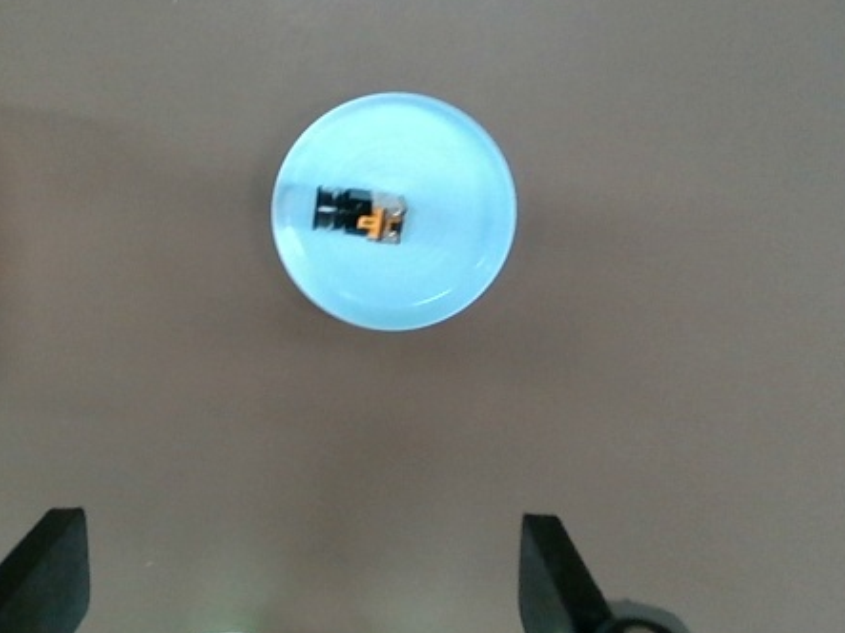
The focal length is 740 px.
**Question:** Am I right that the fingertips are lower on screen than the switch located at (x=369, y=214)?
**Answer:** Yes.

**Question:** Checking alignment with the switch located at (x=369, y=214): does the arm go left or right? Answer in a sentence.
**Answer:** To line up with the switch located at (x=369, y=214), the gripper must shift right.

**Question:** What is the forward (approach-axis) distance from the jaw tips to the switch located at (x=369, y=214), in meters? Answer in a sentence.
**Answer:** In the gripper's forward direction, the gap from the tips to the switch located at (x=369, y=214) measures 0.398m.

